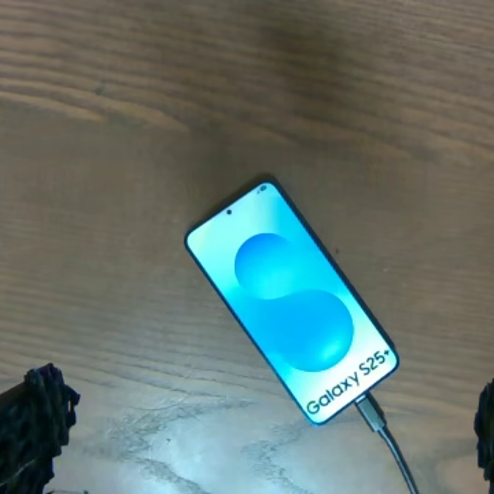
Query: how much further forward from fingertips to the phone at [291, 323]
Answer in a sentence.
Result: Along the tool axis, the phone at [291, 323] sits beyond the tool tip by 175 mm.
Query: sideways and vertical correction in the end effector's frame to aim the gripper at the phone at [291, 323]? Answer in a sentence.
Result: In the gripper's frame, pointing the fingers straight at the phone at [291, 323] calls for a shift of 12 mm to the right and 104 mm down.
